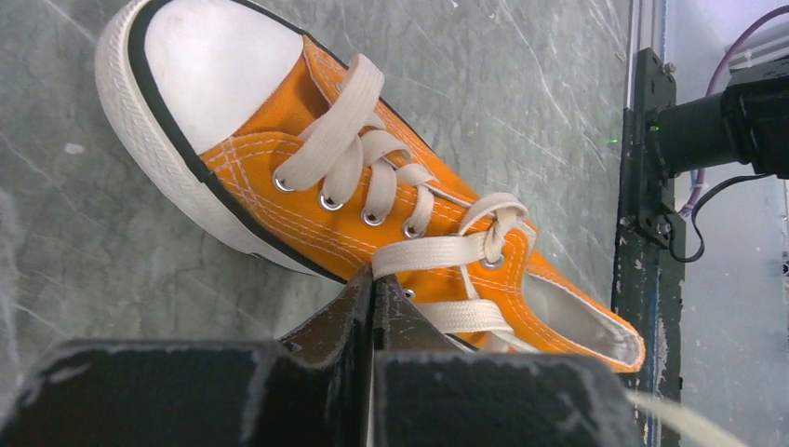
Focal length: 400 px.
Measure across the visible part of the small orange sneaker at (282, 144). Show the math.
True size ≈ 19.8 cm
Edge pixels: (96, 55), (567, 280)
Size in pixels = √((567 − 96)² + (280 − 55)²) = 522 px
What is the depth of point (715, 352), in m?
0.42
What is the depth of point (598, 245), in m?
0.32
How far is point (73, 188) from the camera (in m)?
0.13
